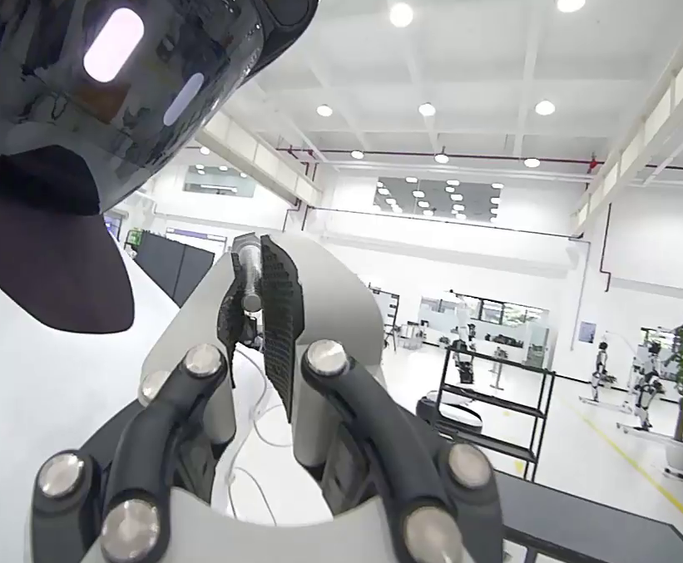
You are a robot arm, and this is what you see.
Pixel column 581, row 383 and pixel column 580, row 131: distance?
(1) 7.79 meters (2) 2.06 meters (3) 4.01 meters (4) 1.06 meters
(3)
Is pixel column 270, row 120 at less than 6 meters from the camera?
(1) No (2) Yes
(1)
Next: pixel column 587, row 481 or pixel column 580, row 131, which is closer to the camera?
(1) pixel column 580, row 131 (2) pixel column 587, row 481
(2)
depth from camera for pixel column 581, row 383
(1) 6.93 meters (2) 11.77 meters (3) 4.08 meters
(1)
